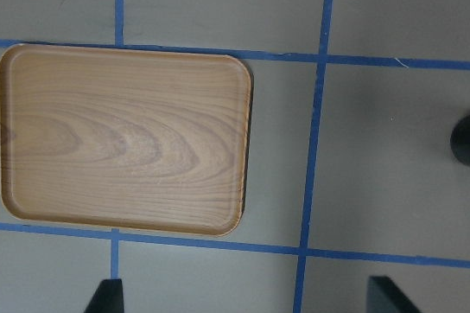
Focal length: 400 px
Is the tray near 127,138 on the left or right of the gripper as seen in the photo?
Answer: For the tray near 127,138, it's left.
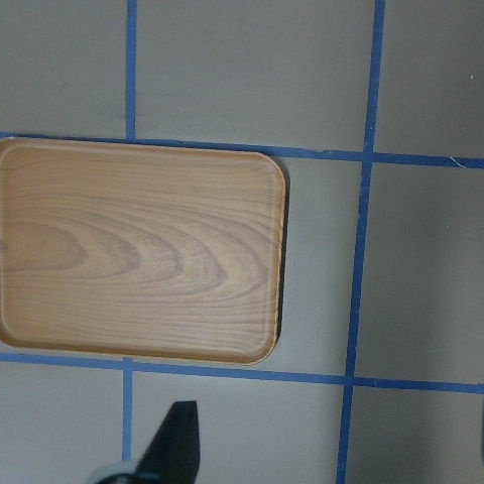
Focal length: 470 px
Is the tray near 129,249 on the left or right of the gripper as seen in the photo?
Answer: For the tray near 129,249, it's left.
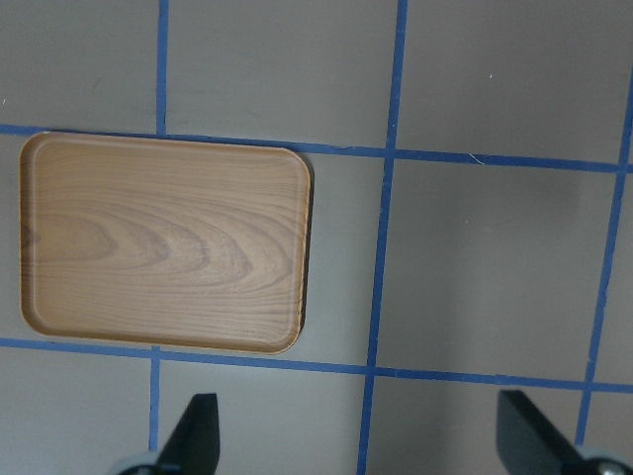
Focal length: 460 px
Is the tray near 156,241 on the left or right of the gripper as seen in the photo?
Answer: For the tray near 156,241, it's left.
